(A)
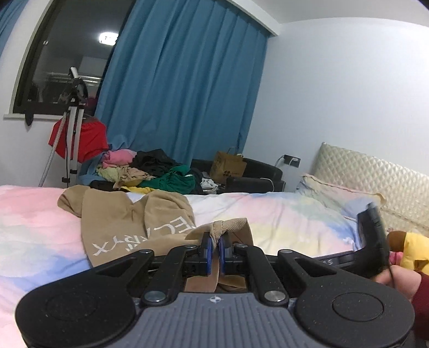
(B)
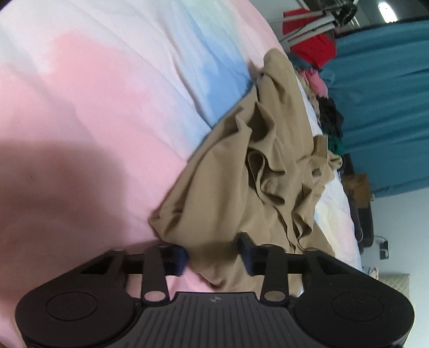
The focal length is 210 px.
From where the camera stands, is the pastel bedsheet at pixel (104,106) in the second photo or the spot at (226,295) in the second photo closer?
the spot at (226,295) in the second photo
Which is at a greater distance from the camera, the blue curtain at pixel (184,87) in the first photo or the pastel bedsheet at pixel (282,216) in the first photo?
the blue curtain
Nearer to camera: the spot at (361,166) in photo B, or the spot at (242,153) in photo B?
the spot at (242,153) in photo B
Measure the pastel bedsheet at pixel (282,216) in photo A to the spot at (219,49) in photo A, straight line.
approx. 1.77 m
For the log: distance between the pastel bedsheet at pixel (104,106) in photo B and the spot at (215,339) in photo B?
approx. 0.16 m
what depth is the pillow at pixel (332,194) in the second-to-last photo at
approx. 1.23 m
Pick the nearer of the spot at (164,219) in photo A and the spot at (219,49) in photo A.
the spot at (164,219) in photo A
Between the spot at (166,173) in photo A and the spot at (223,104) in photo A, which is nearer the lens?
the spot at (166,173) in photo A
